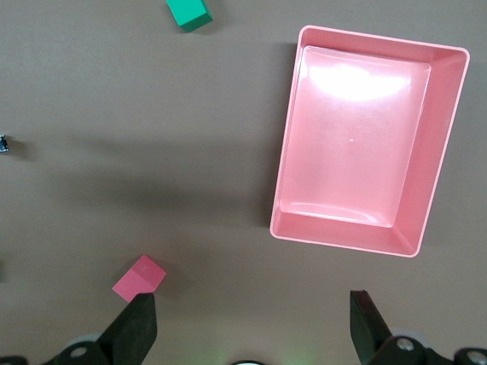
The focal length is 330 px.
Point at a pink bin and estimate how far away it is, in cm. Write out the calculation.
Location: (373, 98)
Opposite edges: (285, 130), (443, 154)
Apparent size = sqrt((443 - 285)^2 + (154 - 130)^2) = 160 px
Physical size ≈ 25.4 cm
Distance = focal length * physical size / apparent size = 330 * 25.4 / 160 = 52.4 cm
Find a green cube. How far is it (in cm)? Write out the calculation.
Location: (186, 4)
Opposite edges: (174, 15), (203, 0)
Apparent size = sqrt((203 - 174)^2 + (15 - 0)^2) = 33 px
Physical size ≈ 5.2 cm
Distance = focal length * physical size / apparent size = 330 * 5.2 / 33 = 52.0 cm
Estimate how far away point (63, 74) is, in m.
0.586
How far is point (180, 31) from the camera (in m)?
0.562
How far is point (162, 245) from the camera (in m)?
0.653
